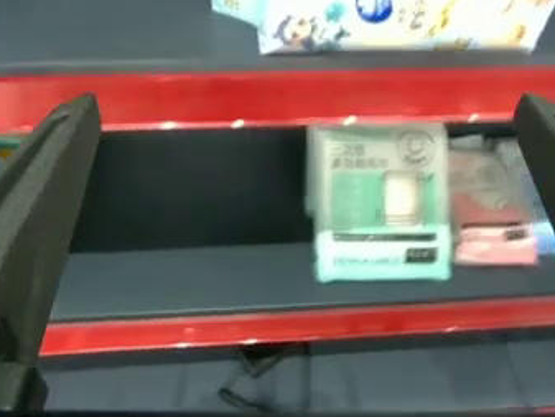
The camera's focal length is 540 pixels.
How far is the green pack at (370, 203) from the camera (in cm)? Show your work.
Actual size ≈ 18.0 cm
Edge pixels: (309, 206), (447, 201)
Size in the image = √((447 - 309)² + (206 - 201)²) = 138 px
Distance = focal length · actual size / size in the image = 540 · 18.0 / 138 = 70.4 cm
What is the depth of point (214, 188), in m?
0.765
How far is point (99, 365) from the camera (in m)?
0.920
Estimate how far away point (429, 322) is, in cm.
68.8
